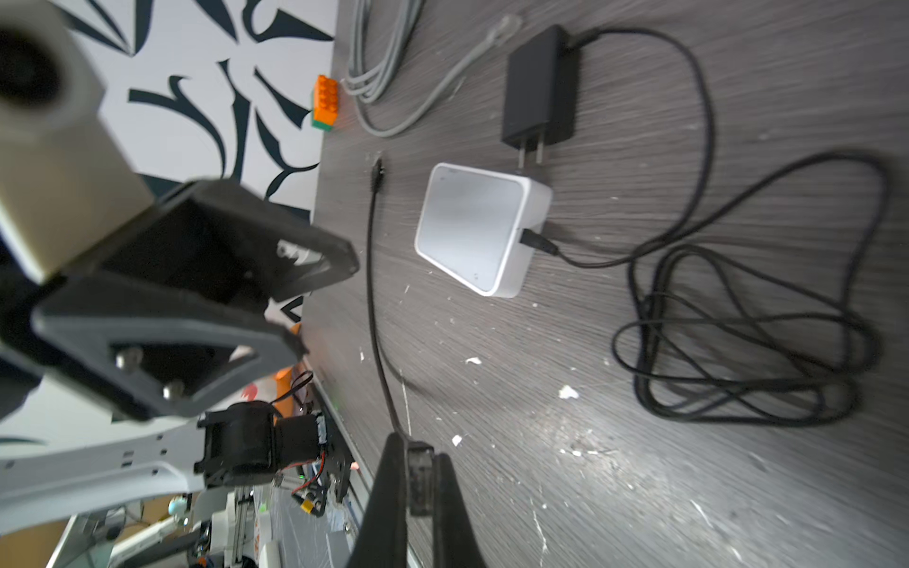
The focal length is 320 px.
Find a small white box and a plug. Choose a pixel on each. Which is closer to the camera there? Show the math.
Small white box: at (481, 206), depth ≈ 20.6 cm
Plug: at (544, 64), depth ≈ 17.0 cm
Comparison: 17.0 < 20.6
Answer: plug
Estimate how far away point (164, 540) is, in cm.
104.3
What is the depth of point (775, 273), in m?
0.11
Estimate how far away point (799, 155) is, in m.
0.11
